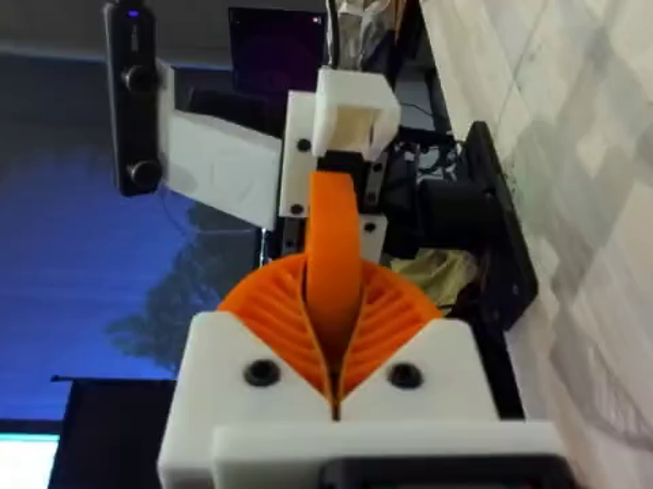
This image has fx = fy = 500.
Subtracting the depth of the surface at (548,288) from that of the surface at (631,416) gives -0.089 m.
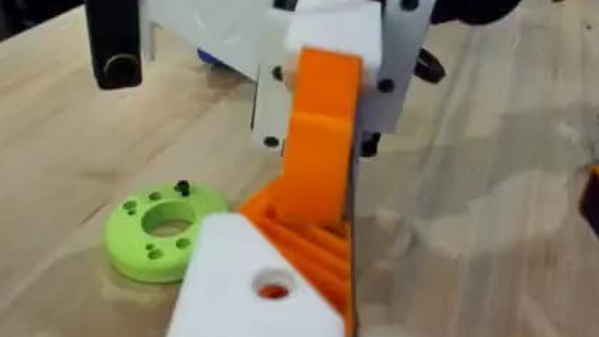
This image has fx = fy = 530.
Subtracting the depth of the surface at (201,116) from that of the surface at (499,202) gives -0.109 m.
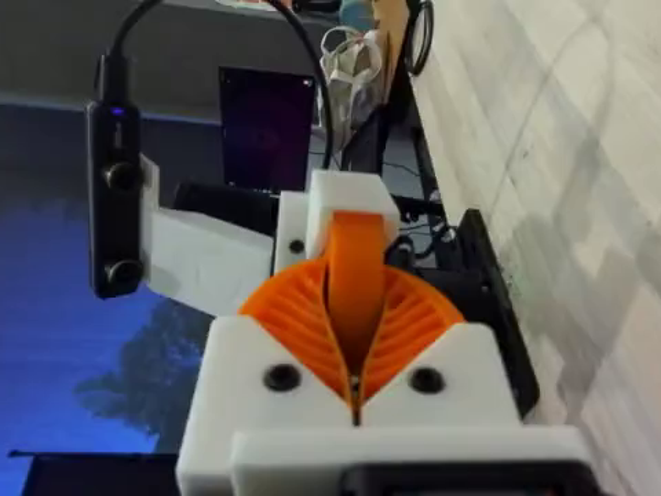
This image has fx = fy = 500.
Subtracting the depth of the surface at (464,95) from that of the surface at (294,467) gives -0.451 m.
